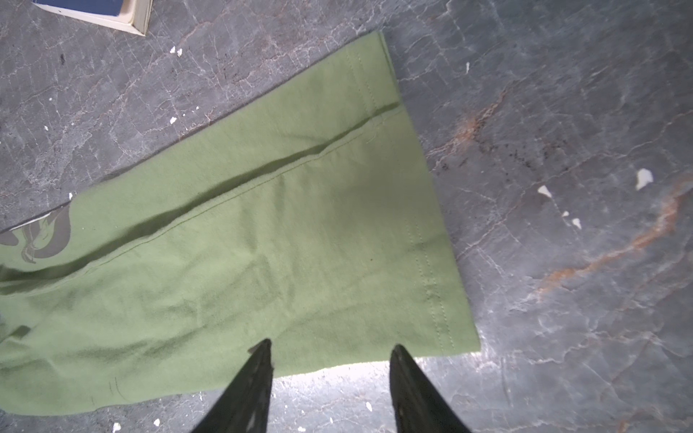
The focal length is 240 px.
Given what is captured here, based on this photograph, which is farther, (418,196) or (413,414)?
(418,196)

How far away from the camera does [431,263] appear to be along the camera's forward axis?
16.4cm

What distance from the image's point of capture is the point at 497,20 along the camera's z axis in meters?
0.15

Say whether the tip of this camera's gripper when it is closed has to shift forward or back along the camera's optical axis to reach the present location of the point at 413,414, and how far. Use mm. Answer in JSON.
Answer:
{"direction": "back", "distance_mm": 23}

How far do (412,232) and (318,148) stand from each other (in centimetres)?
8.6

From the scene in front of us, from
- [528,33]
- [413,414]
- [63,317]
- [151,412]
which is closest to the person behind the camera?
[413,414]

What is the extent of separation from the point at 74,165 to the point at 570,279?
1.350ft

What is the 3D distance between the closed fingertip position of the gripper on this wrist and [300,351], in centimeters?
10.6

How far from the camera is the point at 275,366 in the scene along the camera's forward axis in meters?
0.19

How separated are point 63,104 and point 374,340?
35.1 centimetres

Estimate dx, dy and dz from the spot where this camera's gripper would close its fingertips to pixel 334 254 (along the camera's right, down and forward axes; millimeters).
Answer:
(2, -24, 83)

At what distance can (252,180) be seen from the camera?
0.19 meters

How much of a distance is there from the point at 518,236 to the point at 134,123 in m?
0.31

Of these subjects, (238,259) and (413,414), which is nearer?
(413,414)

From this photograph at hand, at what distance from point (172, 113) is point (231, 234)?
11.1cm

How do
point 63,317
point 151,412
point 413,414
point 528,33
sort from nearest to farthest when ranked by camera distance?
point 413,414 < point 528,33 < point 151,412 < point 63,317

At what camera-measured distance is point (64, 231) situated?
240 millimetres

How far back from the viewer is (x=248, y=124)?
0.19 m

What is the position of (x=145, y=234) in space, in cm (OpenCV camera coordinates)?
(-16.6, 1.4, 21.6)

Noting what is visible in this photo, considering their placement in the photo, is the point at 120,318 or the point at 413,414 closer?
the point at 413,414

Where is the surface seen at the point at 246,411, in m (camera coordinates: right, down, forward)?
(-0.023, 0.048, 0.064)

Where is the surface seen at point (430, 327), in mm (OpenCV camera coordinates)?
(67, 71, 165)

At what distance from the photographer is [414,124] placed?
0.535ft

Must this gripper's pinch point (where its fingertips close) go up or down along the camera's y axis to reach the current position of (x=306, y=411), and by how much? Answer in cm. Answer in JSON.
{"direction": "down", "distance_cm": 9.2}

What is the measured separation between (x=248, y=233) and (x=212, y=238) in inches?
1.29

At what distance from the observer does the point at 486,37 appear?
0.15 meters

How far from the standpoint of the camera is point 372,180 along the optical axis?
6.69 inches
